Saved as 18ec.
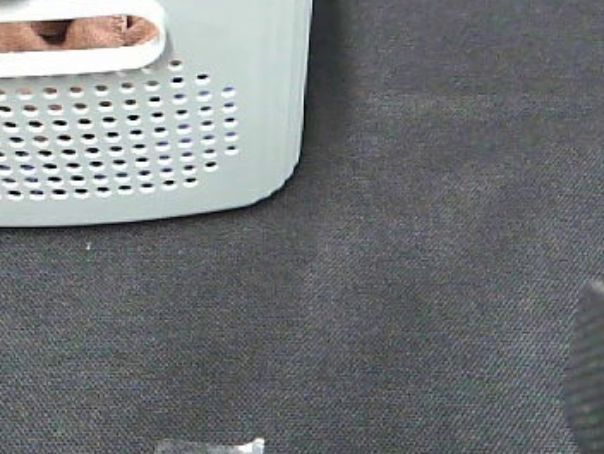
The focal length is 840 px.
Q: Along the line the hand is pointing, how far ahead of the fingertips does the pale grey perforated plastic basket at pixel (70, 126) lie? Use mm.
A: 231 mm
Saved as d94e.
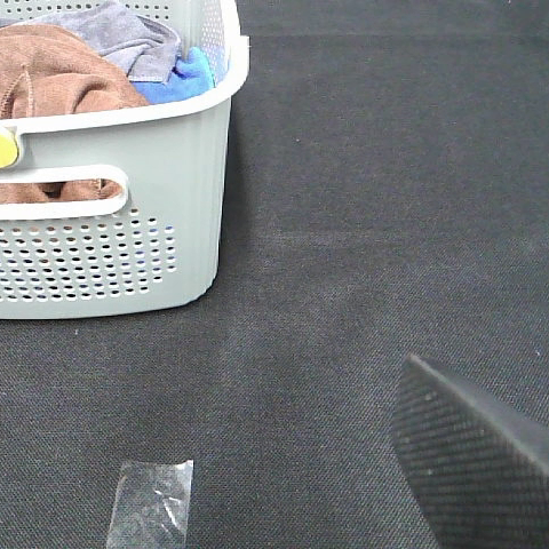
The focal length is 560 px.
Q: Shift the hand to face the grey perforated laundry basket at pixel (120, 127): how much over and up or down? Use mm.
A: Left: 36 mm, up: 29 mm
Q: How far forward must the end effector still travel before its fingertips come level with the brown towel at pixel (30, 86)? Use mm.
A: 297 mm
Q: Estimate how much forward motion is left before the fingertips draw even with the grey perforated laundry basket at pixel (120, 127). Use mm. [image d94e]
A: 187 mm
